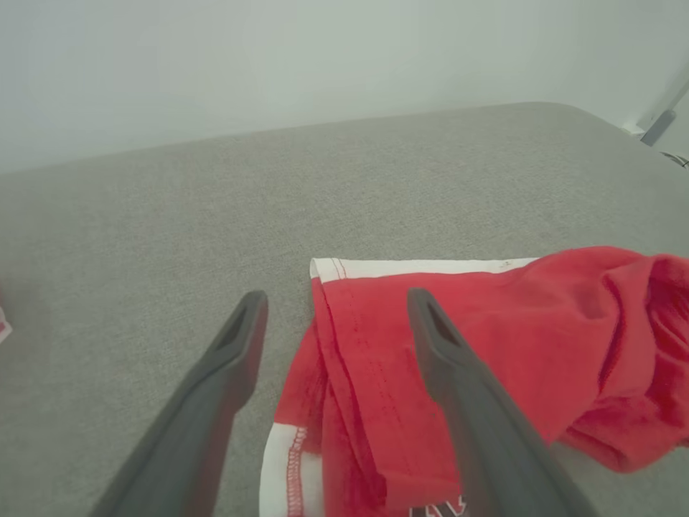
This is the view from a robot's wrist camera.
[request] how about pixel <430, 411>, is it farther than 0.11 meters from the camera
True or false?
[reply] true
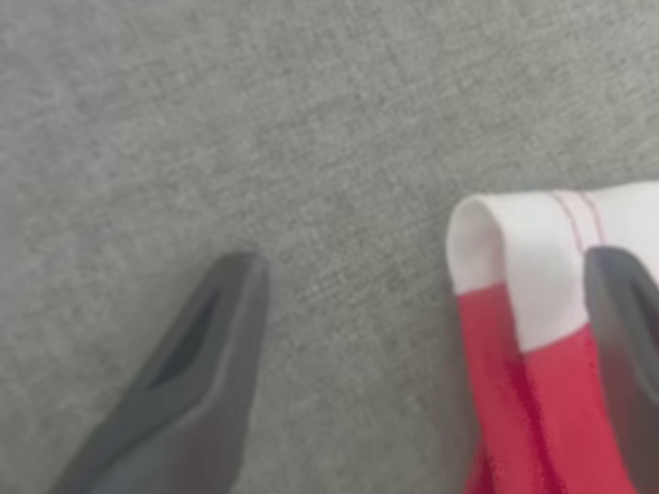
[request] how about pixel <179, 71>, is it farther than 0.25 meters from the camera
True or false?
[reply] false
